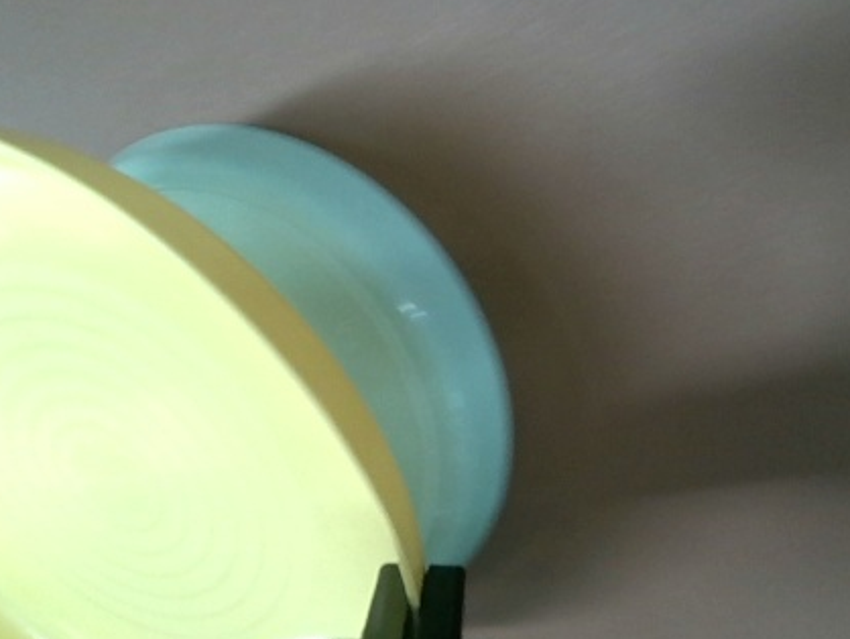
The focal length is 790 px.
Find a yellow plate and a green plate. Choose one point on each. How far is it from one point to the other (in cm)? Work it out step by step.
Yellow plate: pixel (68, 446), depth ~ 19.2 cm
Green plate: pixel (413, 365), depth ~ 22.3 cm
Gap across the image ~ 8.4 cm
Depth gap = 22.3 - 19.2 = 3.1 cm
Distance = sqrt(gap across the image**2 + depth gap**2) = sqrt(8.4**2 + 3.1**2) = 9.0 cm
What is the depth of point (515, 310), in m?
0.219
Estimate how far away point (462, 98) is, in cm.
20.3
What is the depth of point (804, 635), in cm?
22.3
